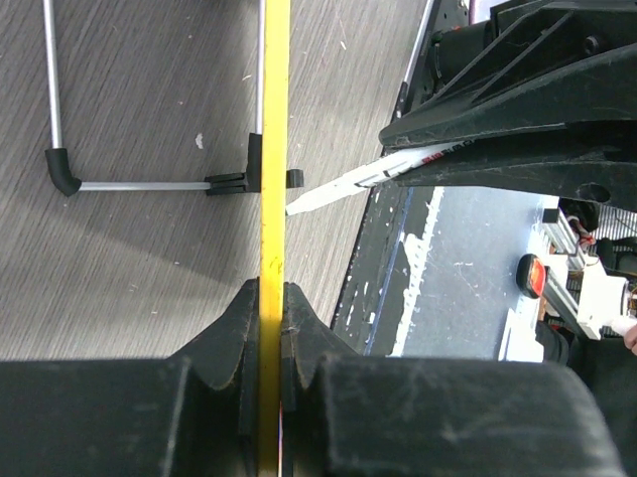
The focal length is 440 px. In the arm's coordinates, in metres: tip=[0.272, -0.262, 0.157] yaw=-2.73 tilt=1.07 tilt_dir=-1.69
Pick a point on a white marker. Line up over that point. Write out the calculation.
White marker: pixel (396, 164)
Going straight down, the gripper lands at: (107, 267)
Gap right in the image ≈ 0.062 m
Gap up in the image ≈ 0.048 m
Image right, in the arm's axes = (cos(yaw), sin(yaw)) = (cos(-2.73), sin(-2.73)) = (-0.916, -0.400)
Image up, in the arm's axes = (-sin(yaw), cos(yaw)) = (0.400, -0.916)
Move = gap right × image right + gap up × image up = 0.062 × (-0.916, -0.400) + 0.048 × (0.400, -0.916) = (-0.038, -0.069) m
Goal = tip + move = (0.272, -0.262) + (-0.038, -0.069) = (0.234, -0.331) m
Distance to move = √((-0.038)² + (-0.069)²) = 0.079 m
Lined up before the move (within 0.02 m)? 0.079 ≥ 0.02, so no
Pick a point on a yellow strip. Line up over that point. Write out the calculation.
Yellow strip: pixel (274, 209)
Going straight down, the gripper lands at: (107, 267)
Gap right in the image ≈ -0.027 m (measured in the arm's xy plane; from this camera angle, the point appears right of the landing spot)
Gap up in the image ≈ 0.026 m
Image right, in the arm's axes = (cos(yaw), sin(yaw)) = (cos(-2.73), sin(-2.73)) = (-0.916, -0.400)
Image up, in the arm's axes = (-sin(yaw), cos(yaw)) = (0.400, -0.916)
Move = gap right × image right + gap up × image up = -0.027 × (-0.916, -0.400) + 0.026 × (0.400, -0.916) = (0.035, -0.013) m
Goal = tip + move = (0.272, -0.262) + (0.035, -0.013) = (0.307, -0.275) m
Distance to move = √(0.035² + (-0.013)²) = 0.037 m
Lined up before the move (within 0.02 m)? 0.037 ≥ 0.02, so no
